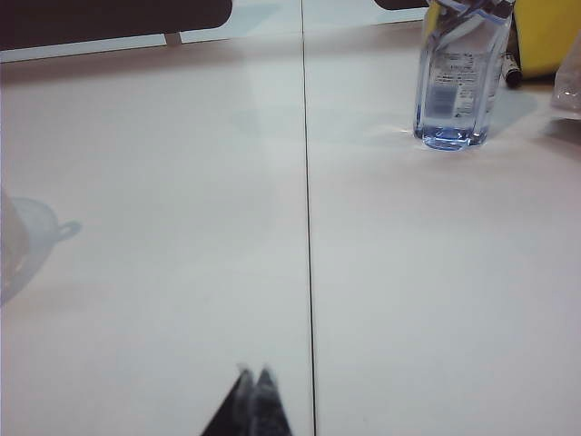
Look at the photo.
### The bottle at x=465, y=31: how far in front of the fingers, along the direction the hand points? Answer in a sentence.
Looking down the gripper's axis, the fingertips are behind the bottle at x=465, y=31 by 0.266m.

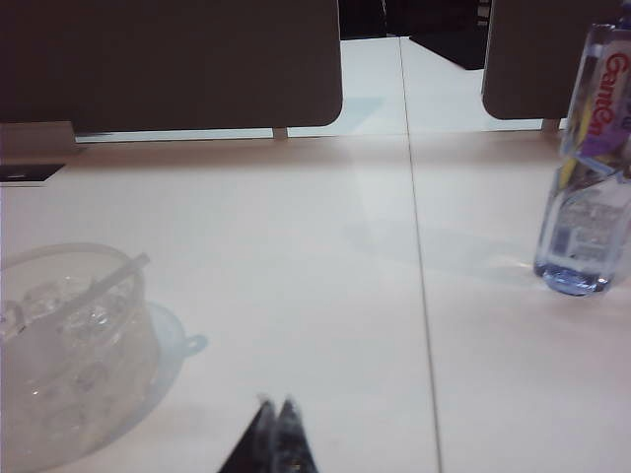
### The bottle at x=588, y=211: how far in front of the fingers, along the direction the hand points? Answer in a sentence.
Looking down the gripper's axis, the fingertips are behind the bottle at x=588, y=211 by 0.246m.

